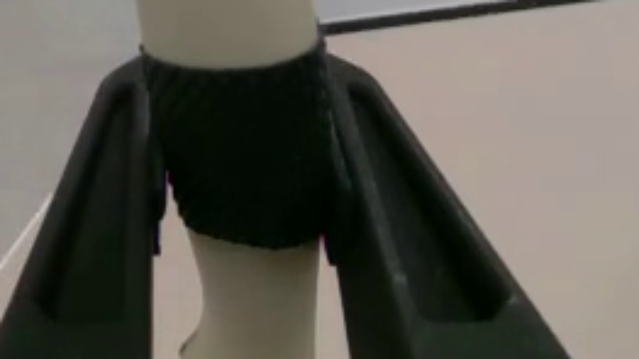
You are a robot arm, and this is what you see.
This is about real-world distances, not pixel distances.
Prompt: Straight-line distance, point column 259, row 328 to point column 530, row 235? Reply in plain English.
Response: A straight line from point column 259, row 328 to point column 530, row 235 would be 0.54 meters long.

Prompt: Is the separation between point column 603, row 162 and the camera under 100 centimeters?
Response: yes

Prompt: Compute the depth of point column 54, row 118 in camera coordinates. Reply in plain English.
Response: Measured from the camera, point column 54, row 118 is 0.93 meters away.

